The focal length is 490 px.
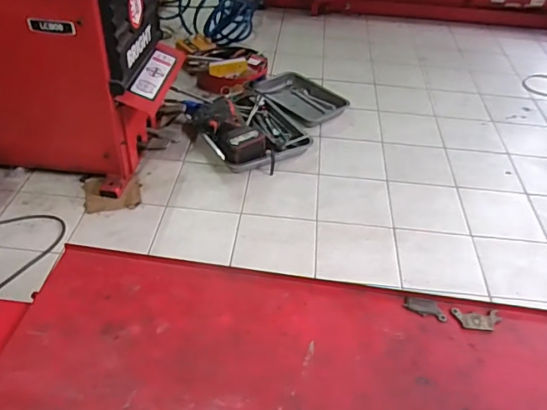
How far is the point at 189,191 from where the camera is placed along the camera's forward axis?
4.333ft

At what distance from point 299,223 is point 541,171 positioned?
759 mm

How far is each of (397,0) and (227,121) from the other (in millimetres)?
1220

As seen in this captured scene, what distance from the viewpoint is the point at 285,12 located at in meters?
2.259

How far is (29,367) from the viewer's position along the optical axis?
72.9 cm

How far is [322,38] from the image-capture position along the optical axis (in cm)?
203.5

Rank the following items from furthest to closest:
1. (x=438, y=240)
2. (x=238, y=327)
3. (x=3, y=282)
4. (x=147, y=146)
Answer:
(x=147, y=146)
(x=438, y=240)
(x=3, y=282)
(x=238, y=327)

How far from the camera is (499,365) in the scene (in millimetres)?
781

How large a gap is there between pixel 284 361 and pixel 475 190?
2.811 feet

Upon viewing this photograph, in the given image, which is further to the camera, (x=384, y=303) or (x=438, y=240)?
(x=438, y=240)

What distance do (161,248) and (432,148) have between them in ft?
2.894

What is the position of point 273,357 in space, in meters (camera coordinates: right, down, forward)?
(0.001, 0.238, 0.760)

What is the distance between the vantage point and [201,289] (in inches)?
33.80

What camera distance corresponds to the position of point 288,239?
121.0cm

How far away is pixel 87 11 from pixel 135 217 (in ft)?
1.594

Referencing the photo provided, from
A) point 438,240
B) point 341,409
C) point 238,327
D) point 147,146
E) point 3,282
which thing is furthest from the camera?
point 147,146

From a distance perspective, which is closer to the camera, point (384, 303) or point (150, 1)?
point (384, 303)

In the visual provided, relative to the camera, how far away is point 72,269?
866 mm

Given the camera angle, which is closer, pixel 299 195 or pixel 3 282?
pixel 3 282

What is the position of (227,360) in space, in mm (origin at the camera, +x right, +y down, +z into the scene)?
(-71, 239, 753)

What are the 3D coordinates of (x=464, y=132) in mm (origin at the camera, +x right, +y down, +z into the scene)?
(617, -235, 1578)

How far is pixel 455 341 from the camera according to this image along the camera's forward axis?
0.807 meters

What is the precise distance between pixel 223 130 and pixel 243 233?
370 mm
